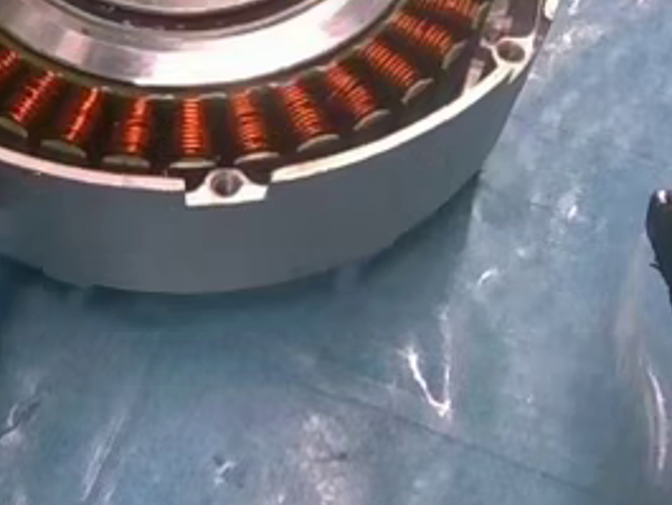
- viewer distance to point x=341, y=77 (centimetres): 10.9
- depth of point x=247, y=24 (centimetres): 10.9
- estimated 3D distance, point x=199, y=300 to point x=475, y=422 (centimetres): 3.5
